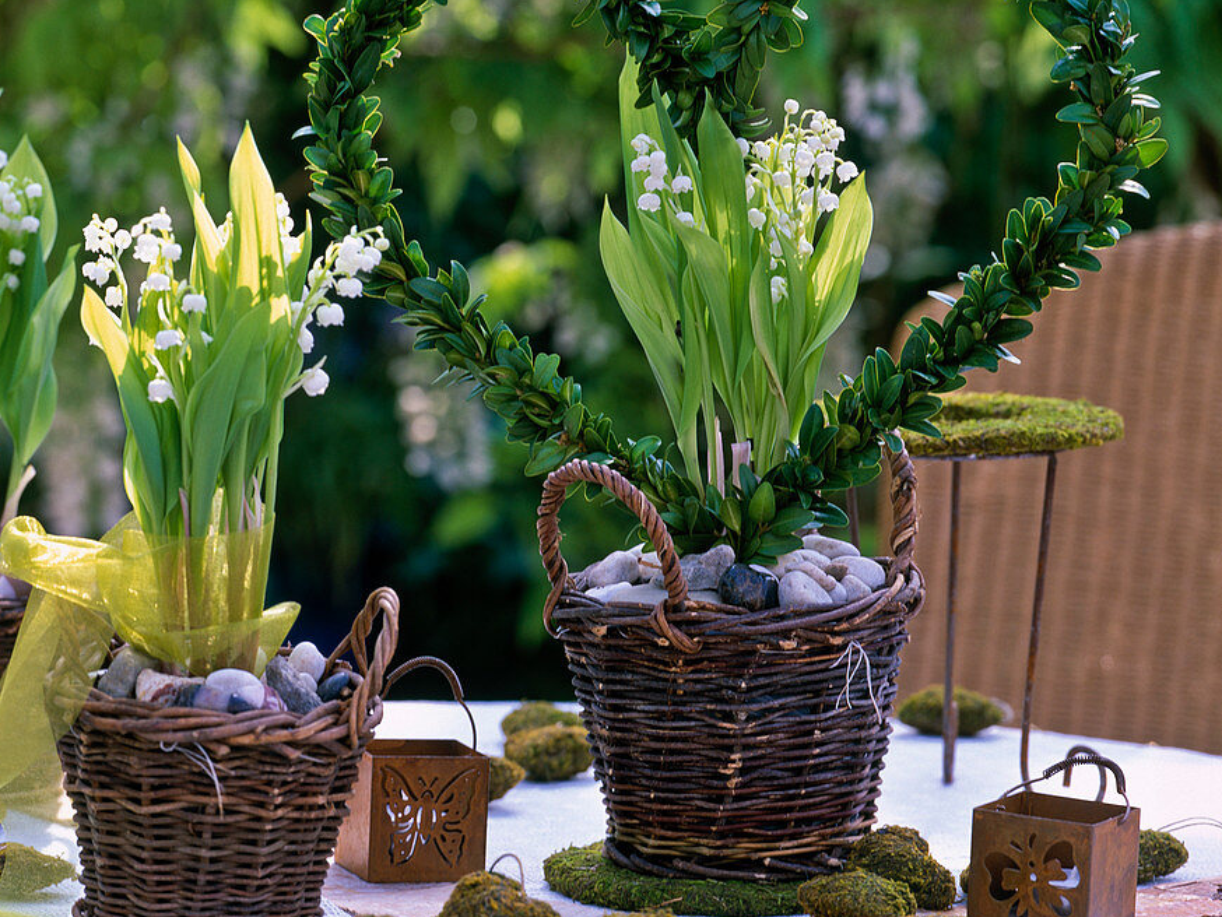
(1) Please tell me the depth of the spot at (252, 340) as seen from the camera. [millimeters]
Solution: 997 millimeters
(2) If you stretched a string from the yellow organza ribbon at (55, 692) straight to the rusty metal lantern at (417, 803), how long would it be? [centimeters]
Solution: 18.1 centimeters
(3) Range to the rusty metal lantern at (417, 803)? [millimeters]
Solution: 1078 millimeters
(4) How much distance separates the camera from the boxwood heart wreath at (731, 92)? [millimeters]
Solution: 1103 millimeters
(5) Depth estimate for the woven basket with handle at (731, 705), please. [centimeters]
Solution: 102.2 centimeters
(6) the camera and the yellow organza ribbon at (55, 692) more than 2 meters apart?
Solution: no
